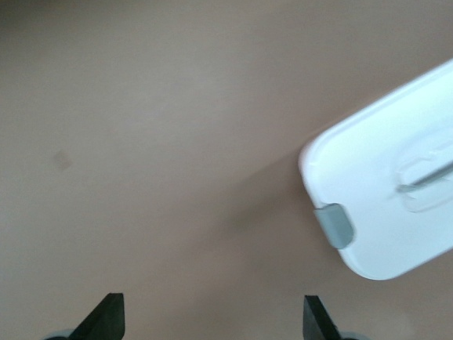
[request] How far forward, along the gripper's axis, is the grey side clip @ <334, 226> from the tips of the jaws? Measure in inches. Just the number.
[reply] 9.8
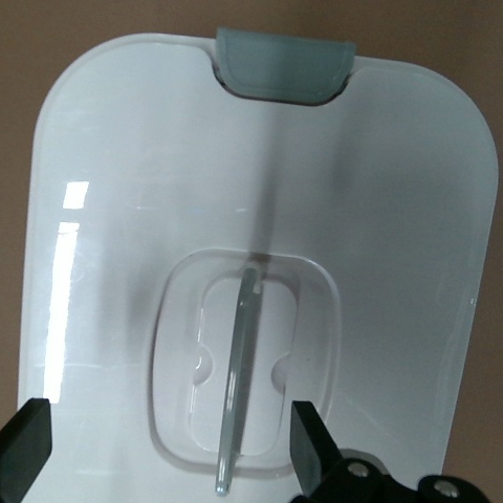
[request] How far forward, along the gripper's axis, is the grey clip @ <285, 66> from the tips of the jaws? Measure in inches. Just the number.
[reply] 2.1
